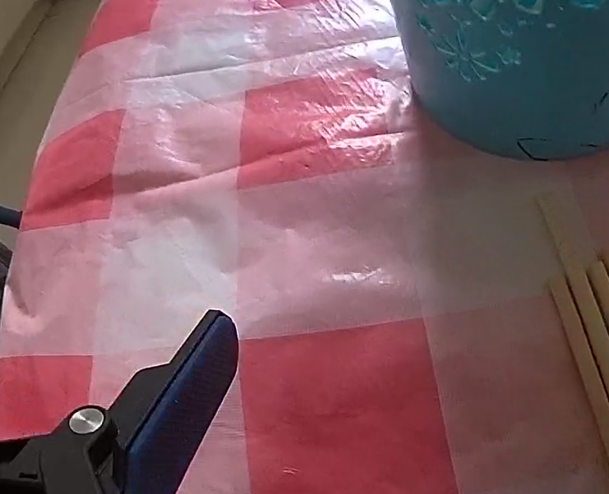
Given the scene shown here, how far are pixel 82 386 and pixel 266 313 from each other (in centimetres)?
7.4

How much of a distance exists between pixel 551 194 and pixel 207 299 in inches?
4.68

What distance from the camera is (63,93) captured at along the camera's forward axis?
0.804ft

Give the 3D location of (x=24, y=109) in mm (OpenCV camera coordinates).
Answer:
(-678, -285, 1033)

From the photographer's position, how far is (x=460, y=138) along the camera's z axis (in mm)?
170

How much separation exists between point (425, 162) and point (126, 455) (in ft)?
0.439

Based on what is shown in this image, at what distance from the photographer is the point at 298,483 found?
0.433 feet

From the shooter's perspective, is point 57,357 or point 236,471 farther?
point 57,357

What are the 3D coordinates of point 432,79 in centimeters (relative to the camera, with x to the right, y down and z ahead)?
(4.1, -5.5, 15.6)

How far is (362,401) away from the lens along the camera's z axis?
0.138 m

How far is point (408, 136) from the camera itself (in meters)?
0.176

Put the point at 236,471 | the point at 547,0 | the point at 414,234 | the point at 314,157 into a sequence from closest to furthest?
the point at 547,0 → the point at 236,471 → the point at 414,234 → the point at 314,157

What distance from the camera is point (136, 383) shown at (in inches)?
3.71

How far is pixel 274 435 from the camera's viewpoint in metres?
0.140

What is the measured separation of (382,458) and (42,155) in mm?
203

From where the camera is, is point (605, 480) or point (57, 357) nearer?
point (605, 480)

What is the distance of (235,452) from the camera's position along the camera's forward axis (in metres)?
0.140

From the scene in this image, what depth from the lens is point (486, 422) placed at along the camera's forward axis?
126mm

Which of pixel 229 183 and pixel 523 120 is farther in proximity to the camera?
pixel 229 183

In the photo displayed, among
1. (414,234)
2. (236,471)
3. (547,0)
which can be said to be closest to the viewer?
(547,0)

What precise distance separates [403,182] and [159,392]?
0.360 feet

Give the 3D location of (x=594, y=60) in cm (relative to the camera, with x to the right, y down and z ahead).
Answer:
(7.6, -4.9, 11.2)

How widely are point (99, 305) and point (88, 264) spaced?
1.9 centimetres
